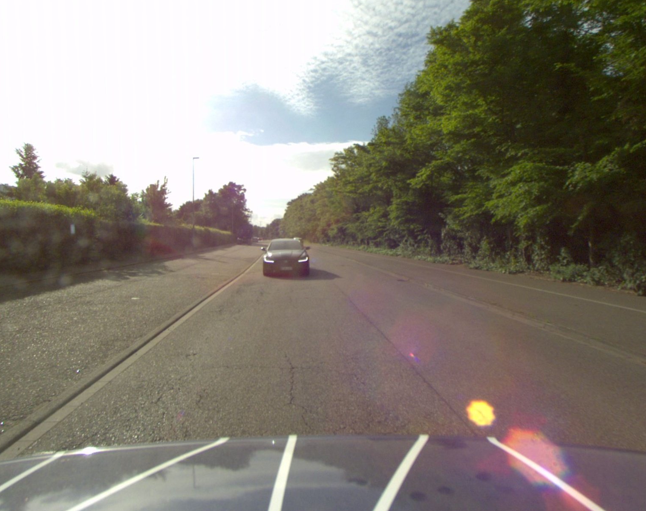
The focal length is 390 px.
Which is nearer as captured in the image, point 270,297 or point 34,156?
point 270,297

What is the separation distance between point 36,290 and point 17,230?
298cm

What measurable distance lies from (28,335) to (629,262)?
13932 mm

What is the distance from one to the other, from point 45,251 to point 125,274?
2.80m

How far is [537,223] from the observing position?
1493cm

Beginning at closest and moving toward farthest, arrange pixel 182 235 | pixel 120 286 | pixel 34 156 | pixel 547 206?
pixel 120 286, pixel 547 206, pixel 182 235, pixel 34 156

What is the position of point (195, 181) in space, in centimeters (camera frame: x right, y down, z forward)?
(-1165, -672, 3388)

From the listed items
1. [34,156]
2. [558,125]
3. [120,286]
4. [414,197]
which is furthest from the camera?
[34,156]

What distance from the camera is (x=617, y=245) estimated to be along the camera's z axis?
1114 centimetres

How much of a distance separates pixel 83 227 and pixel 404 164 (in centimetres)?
1862

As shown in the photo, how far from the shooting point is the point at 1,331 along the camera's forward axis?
20.1ft

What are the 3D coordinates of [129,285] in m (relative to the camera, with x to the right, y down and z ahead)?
(-6.15, 0.96, 11.77)

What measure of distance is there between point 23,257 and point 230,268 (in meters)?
8.89

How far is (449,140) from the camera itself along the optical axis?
20.8 meters

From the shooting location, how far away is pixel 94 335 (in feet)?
20.3

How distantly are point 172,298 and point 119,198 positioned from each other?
13353 millimetres

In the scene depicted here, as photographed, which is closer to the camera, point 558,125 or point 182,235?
point 558,125

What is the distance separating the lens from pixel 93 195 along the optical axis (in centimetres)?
2013

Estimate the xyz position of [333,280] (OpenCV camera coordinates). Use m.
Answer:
(0.25, 0.80, 13.11)

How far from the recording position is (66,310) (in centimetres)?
780

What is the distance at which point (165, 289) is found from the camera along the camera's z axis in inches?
450

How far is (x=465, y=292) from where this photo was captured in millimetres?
10845

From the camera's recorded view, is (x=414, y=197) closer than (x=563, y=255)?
No
